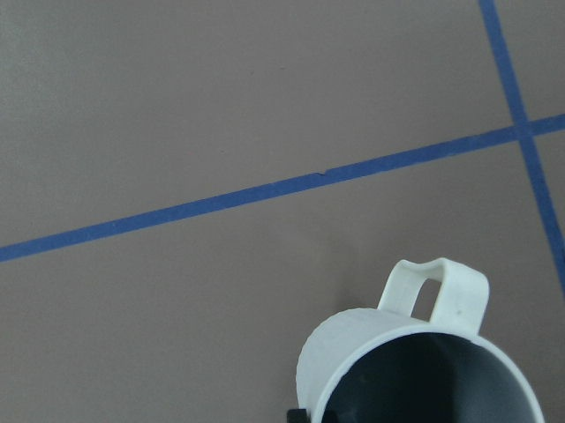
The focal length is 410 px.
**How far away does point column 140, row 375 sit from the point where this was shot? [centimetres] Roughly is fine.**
27 cm.

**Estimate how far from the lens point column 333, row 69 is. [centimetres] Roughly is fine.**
28 cm.

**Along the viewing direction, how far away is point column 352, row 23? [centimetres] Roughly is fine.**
28 cm.

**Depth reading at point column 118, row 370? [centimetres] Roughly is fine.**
27 cm.

